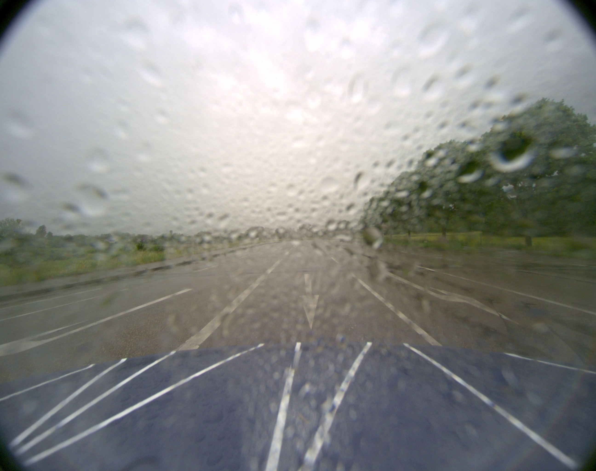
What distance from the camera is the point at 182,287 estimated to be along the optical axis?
761cm

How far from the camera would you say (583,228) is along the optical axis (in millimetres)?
35357

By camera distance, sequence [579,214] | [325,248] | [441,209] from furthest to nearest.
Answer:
[579,214]
[441,209]
[325,248]

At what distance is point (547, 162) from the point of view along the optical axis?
1392cm

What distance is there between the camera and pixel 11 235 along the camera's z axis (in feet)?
92.1

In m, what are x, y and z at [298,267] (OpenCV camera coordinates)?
(-0.04, 1.53, 10.81)

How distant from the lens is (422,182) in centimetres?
2428

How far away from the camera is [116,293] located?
7334 mm

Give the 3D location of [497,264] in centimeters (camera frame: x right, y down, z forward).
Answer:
(1002, 134, 1056)

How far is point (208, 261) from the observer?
17.6m

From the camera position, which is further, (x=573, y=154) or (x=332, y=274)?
(x=573, y=154)

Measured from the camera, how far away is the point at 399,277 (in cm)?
777

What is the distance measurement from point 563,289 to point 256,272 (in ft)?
33.0

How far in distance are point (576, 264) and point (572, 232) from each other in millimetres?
43698

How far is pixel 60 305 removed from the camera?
6.15 metres

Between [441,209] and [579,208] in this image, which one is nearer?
[441,209]

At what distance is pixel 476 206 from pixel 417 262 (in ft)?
57.0

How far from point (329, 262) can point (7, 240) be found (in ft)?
140

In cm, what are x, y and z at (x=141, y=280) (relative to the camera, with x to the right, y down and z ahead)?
(-716, 193, 951)

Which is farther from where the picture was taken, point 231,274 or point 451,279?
point 231,274

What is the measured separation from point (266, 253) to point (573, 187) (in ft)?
74.2

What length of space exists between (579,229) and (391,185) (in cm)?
3329

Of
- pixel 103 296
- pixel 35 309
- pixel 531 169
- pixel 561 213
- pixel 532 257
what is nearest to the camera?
pixel 35 309
